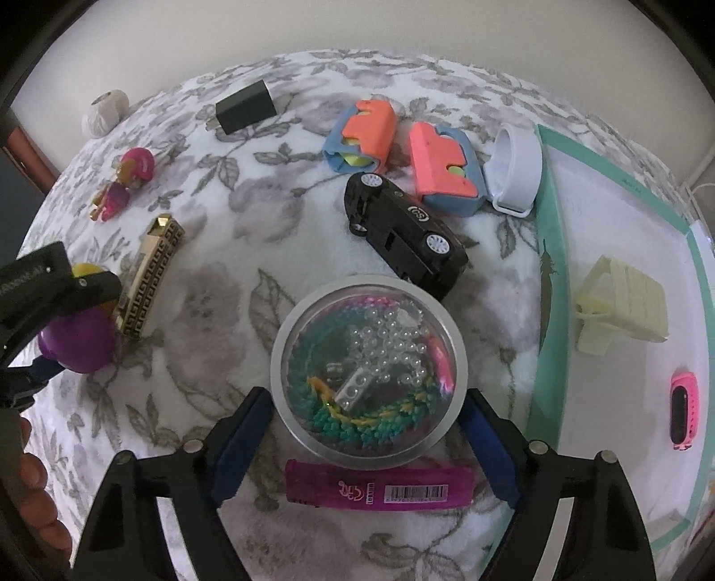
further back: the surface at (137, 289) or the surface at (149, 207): surface at (149, 207)
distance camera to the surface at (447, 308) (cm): 12.8
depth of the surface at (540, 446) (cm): 6.5
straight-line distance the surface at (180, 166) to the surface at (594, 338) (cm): 33.2
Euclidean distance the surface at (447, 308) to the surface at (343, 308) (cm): 5.5
